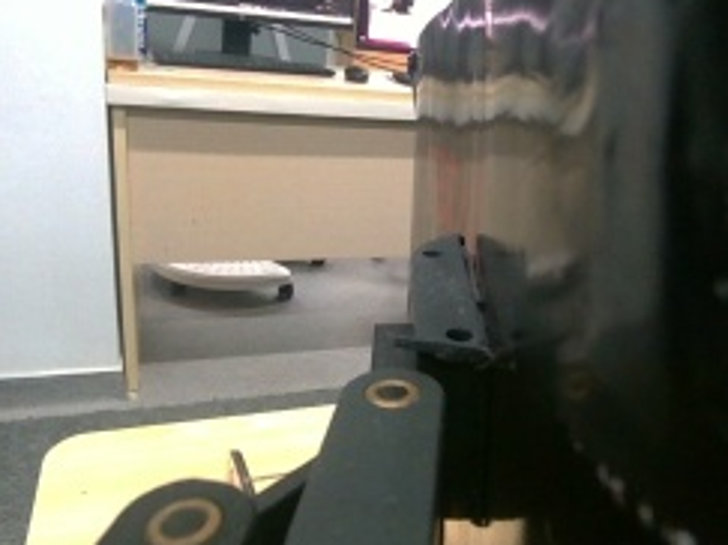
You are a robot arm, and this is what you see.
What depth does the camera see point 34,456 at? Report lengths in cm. ~135.0 cm.
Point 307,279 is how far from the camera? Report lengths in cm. ~227.9 cm.
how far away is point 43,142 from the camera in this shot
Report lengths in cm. ~132.9 cm.
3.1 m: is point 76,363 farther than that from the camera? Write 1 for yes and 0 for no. 0
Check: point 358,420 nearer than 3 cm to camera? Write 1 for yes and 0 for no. 0
